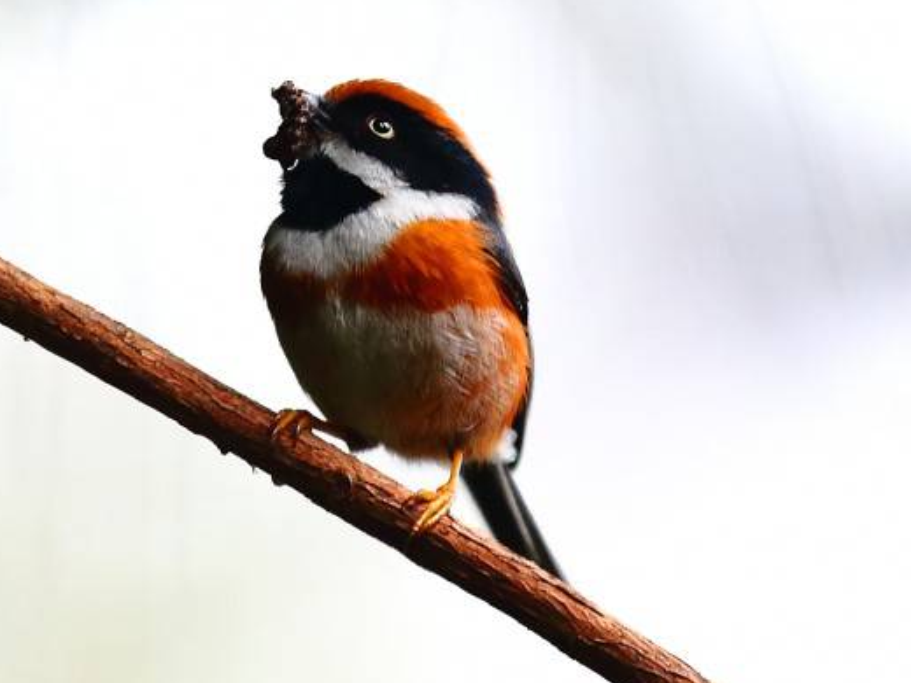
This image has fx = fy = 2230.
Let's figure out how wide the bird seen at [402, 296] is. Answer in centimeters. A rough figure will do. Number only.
4
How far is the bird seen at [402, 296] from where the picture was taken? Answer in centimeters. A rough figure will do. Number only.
34
